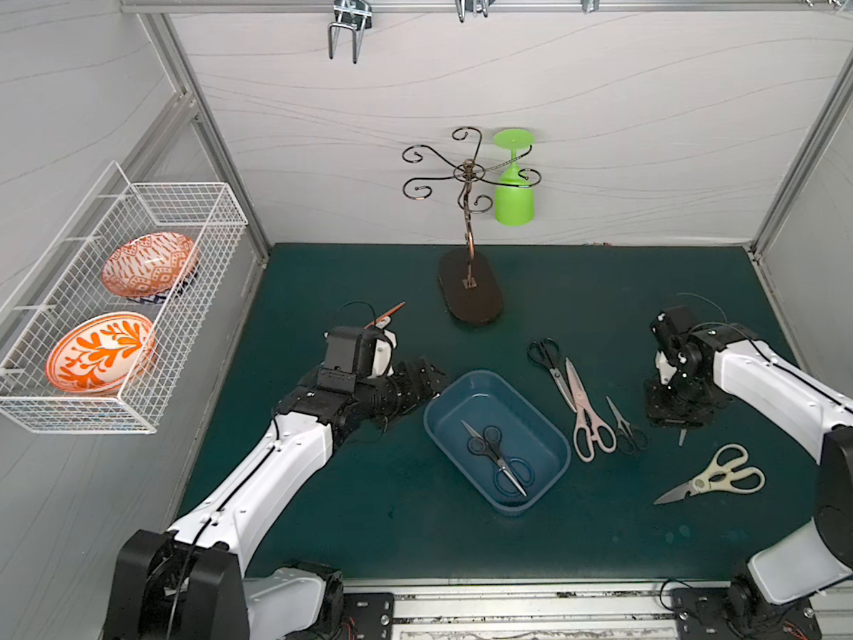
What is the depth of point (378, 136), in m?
1.06
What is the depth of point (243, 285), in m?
1.20
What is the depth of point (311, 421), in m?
0.58
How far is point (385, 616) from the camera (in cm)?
75.1
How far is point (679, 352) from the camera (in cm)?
68.5
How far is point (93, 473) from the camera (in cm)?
73.1
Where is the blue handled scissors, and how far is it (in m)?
(513, 478), 0.871 m
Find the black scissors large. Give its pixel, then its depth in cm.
(503, 468), 88.3 cm
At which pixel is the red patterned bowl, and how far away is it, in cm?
(146, 268), 73.9 cm
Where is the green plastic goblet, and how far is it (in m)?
(513, 195), 1.007 m
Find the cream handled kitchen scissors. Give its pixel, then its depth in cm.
(676, 494), 88.1 cm
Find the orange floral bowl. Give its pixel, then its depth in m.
(99, 353), 0.645 m
